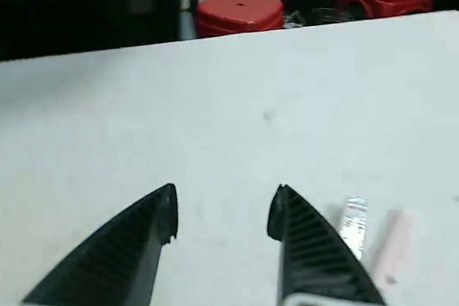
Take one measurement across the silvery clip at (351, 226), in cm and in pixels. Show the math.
Actual size ~ 1.7 cm
Endpoints: (339, 225), (365, 229)
Size in the image = sqrt((365 - 339)**2 + (229 - 225)**2) = 26 px
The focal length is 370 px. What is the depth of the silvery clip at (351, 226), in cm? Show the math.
Distance from the camera = focal length * actual size / size in the image = 370 * 1.7 / 26 = 24.2 cm
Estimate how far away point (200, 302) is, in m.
0.223
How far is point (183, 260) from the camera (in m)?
0.245
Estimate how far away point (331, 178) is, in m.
0.300
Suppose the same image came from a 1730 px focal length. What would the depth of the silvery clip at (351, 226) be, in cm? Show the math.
Distance from the camera = focal length * actual size / size in the image = 1730 * 1.7 / 26 = 113.1 cm
